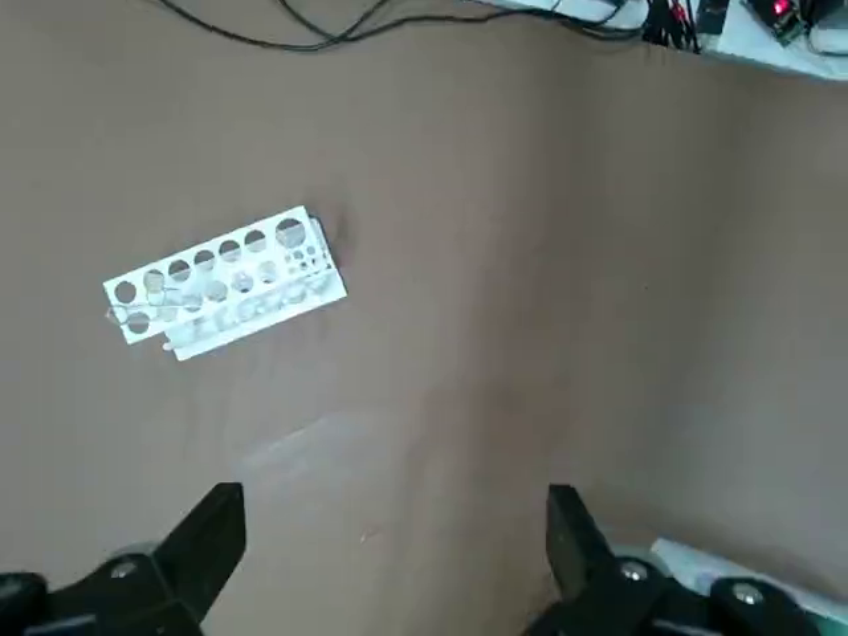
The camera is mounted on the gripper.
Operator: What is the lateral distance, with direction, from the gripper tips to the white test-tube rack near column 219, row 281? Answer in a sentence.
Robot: Laterally, the white test-tube rack near column 219, row 281 lies away from the gripper tips by 21.0 centimeters to the left.
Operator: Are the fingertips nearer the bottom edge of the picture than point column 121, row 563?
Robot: No.
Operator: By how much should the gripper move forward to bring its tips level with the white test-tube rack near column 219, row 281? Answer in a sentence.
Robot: The gripper's remaining advance to be level with the white test-tube rack near column 219, row 281 is 37.4 centimeters.
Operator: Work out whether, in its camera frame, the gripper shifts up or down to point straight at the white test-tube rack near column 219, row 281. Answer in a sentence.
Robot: For the fingers to point right at the white test-tube rack near column 219, row 281, the wrist-cam view says move up.
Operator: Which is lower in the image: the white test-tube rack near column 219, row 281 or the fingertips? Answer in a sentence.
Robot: The fingertips are lower in the image.
